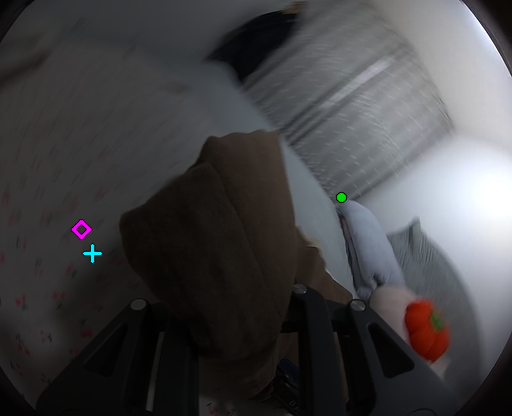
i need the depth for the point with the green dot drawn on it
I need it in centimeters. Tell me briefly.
The depth is 228.2 cm.
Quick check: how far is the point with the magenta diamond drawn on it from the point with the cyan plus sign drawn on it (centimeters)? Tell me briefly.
Best guess: 2.5 cm.
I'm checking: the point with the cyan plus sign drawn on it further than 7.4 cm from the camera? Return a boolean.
True
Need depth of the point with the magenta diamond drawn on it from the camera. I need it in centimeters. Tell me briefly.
Depth: 13.1 cm.
